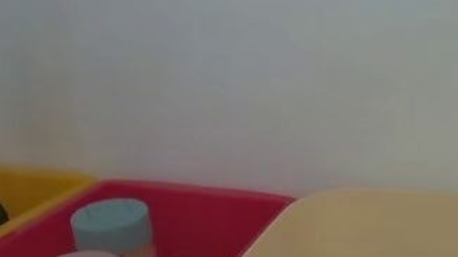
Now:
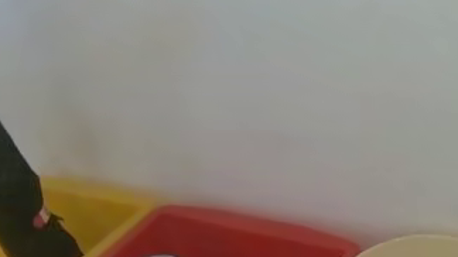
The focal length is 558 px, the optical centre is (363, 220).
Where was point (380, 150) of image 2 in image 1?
[312, 122]
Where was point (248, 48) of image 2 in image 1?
[204, 36]
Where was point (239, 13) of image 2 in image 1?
[201, 6]
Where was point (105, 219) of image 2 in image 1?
[38, 197]
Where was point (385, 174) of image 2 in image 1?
[314, 143]
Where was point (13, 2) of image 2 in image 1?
out of view
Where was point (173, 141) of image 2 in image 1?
[115, 128]
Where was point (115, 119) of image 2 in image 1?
[57, 107]
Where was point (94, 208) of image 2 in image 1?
[27, 186]
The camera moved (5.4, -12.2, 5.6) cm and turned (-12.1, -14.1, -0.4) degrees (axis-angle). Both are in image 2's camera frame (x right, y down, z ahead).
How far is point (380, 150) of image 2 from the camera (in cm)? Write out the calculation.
In image 1: (312, 122)
Lens distortion: small
With the camera's turn undone = (312, 122) rotated by (12.1, 14.1, 0.4) degrees = (453, -8)
Disparity in y = -8 - 150 = -158 px
Pixels from centre = -8 - 220 = -228 px
Depth = (focal length × move down - pixels from centre × move ahead) / disparity = (558 × (-12.2) - (-228) × 5.6) / (-158) = (-6807.6 - (-1276.8)) / (-158) = -5530.8 / (-158) = 35.0 cm
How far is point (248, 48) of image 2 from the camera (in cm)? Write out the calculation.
In image 1: (204, 36)
Lens distortion: small
With the camera's turn undone = (204, 36) rotated by (12.1, 14.1, 0.4) degrees = (339, -97)
Disparity in y = -97 - 48 = -145 px
Pixels from centre = -97 - 220 = -317 px
Depth = (focal length × move down - pixels from centre × move ahead) / disparity = (558 × (-12.2) - (-317) × 5.6) / (-145) = (-6807.6 - (-1775.2)) / (-145) = -5032.4 / (-145) = 34.7 cm
